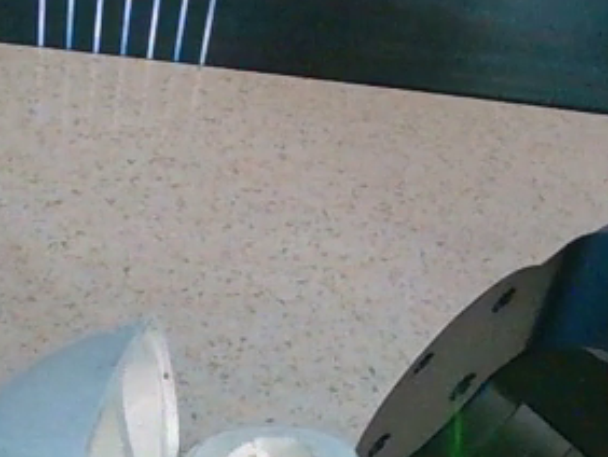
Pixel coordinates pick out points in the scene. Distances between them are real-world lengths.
The distance separating the spot at pixel 78,63 and the spot at pixel 527,272 is roughly 46.4 cm.
The spot at pixel 78,63 sits 56.9 cm from the camera.
Taking depth into account, the spot at pixel 5,24 and the spot at pixel 540,317 are 50.9 cm apart.
